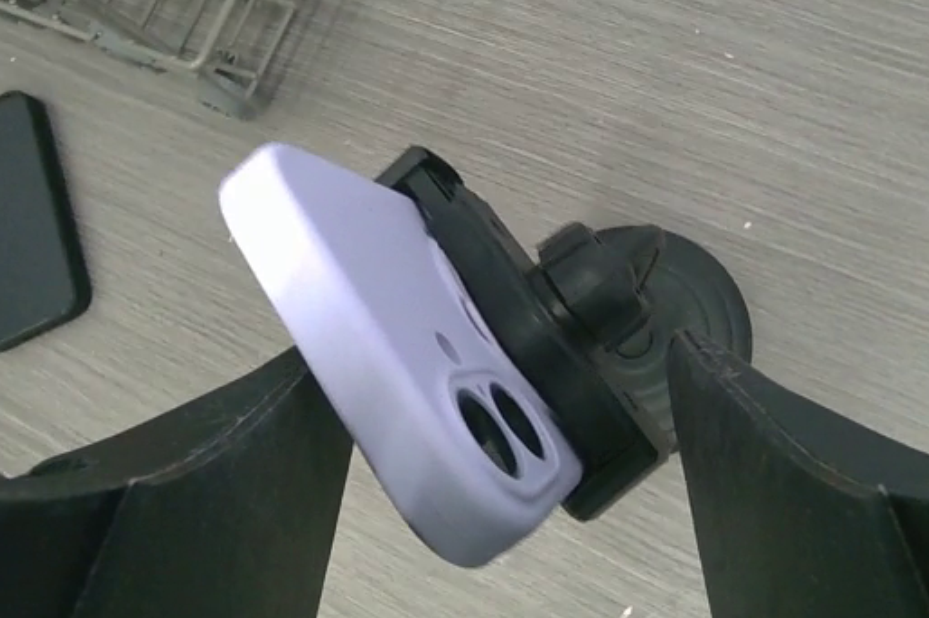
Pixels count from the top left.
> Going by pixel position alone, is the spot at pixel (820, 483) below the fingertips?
Yes
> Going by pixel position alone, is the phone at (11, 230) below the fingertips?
No
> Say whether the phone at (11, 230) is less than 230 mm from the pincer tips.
No
